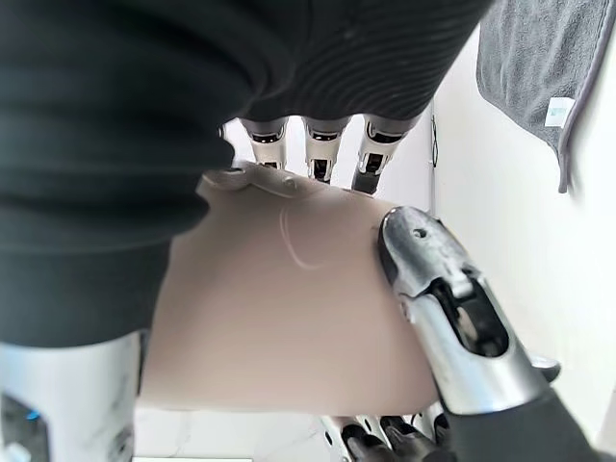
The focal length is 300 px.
How far away does the spot at (411, 169) sit from the point where this was shot? Answer in centimeters. Tell me briefly.
Answer: From the viewpoint of this photo, the spot at (411, 169) is 75.6 cm away.
i need the depth for the spot at (378, 377)
Answer in centimeters. Tell me briefly.
Answer: The spot at (378, 377) sits 9.3 cm from the camera.
Depth estimate for the spot at (241, 279), please. Answer in centimeters. Tell me briefly.
Answer: In this image, the depth of the spot at (241, 279) is roughly 9.6 cm.
